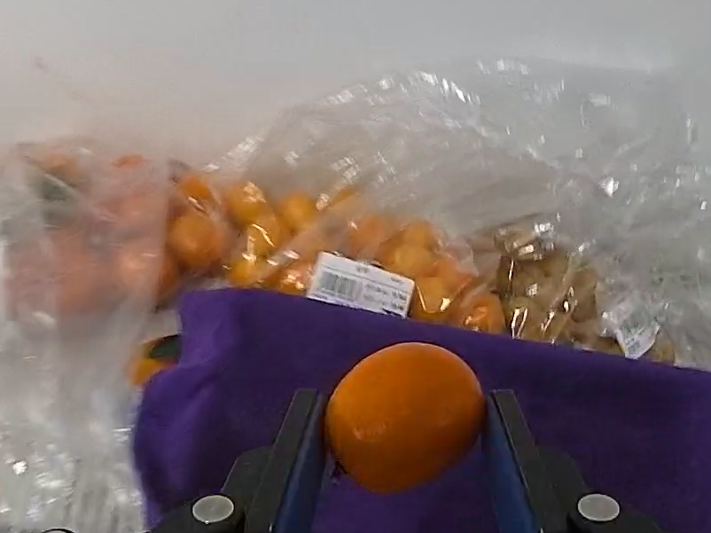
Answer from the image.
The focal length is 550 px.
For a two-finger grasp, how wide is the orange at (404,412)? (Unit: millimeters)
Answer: Approx. 33mm
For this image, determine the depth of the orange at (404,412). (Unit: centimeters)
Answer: Approx. 10.3cm
